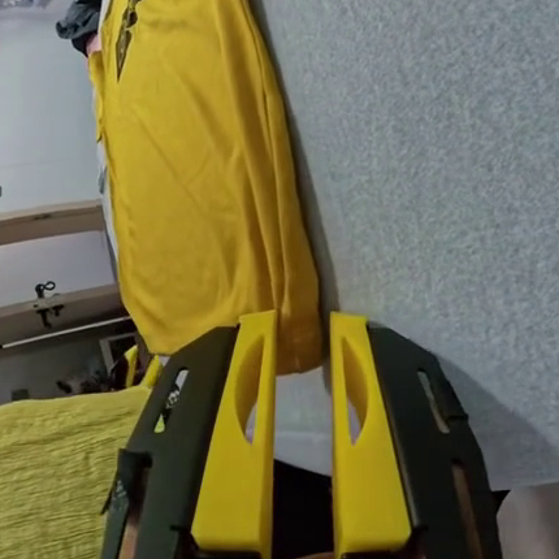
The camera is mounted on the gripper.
Q1. Estimate the camera's range to the surface at (x=499, y=199). In inches, please. Leave out the unit.
A1. 5

Q2. between the surface at (x=541, y=152) and the surface at (x=20, y=378) which is further from camera
A2. surface at (x=20, y=378)

Q3. Tell me how far into the scene the surface at (x=7, y=212) sits, measured from the camera. In inches, please. Leave out the unit.
A3. 91

